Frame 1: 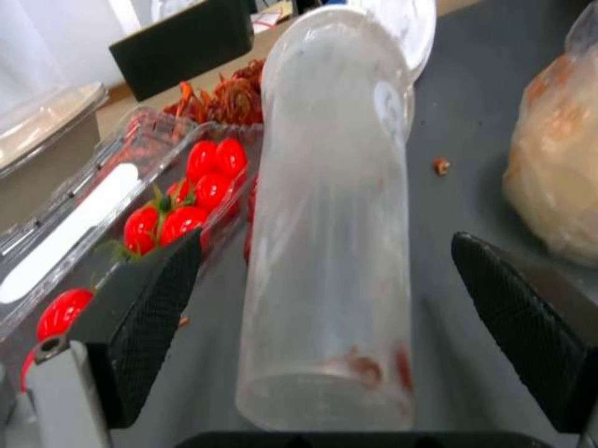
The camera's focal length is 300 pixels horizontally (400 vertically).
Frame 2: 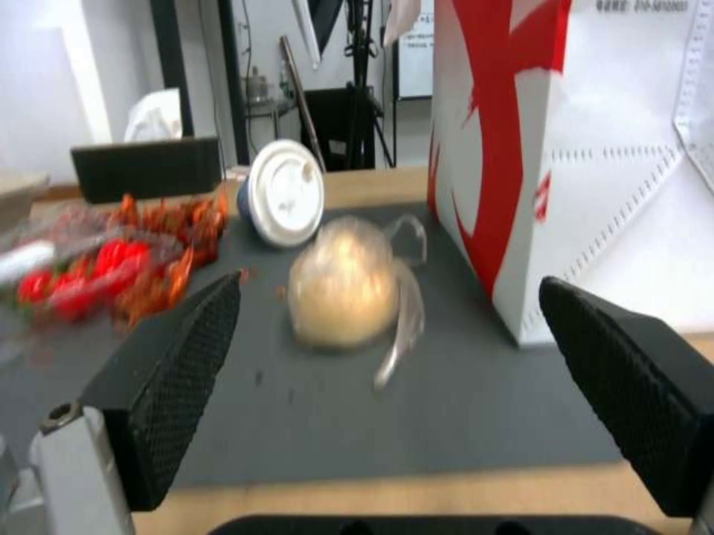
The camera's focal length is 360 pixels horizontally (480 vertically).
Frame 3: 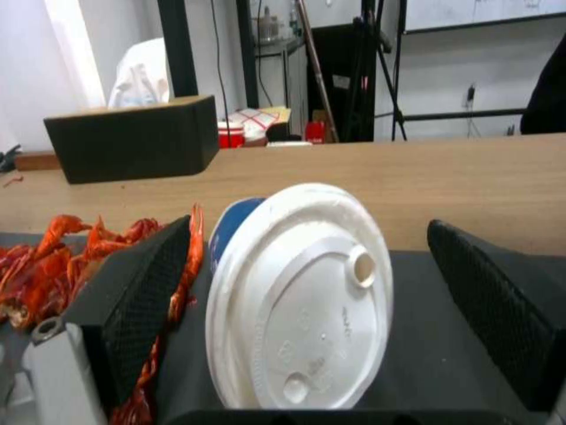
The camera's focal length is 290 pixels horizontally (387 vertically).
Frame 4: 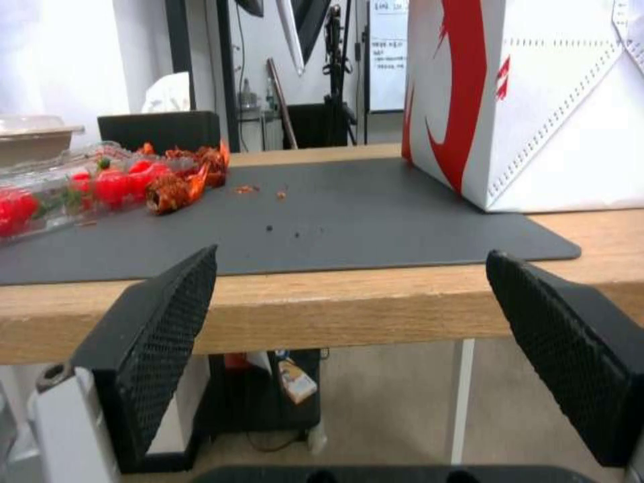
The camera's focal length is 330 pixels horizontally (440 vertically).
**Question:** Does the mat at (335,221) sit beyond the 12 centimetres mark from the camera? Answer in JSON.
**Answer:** {"value": true}

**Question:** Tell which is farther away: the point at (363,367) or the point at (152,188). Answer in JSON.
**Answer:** {"value": "point at (363,367)"}

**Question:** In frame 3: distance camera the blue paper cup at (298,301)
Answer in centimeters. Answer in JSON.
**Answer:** {"value_cm": 12}

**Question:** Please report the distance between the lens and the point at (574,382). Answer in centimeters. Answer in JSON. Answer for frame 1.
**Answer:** {"value_cm": 7}

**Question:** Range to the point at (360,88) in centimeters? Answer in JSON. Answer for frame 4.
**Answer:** {"value_cm": 251}

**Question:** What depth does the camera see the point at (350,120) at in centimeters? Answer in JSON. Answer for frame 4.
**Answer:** {"value_cm": 204}

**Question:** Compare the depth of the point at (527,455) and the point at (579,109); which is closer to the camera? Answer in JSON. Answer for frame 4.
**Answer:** {"value": "point at (579,109)"}

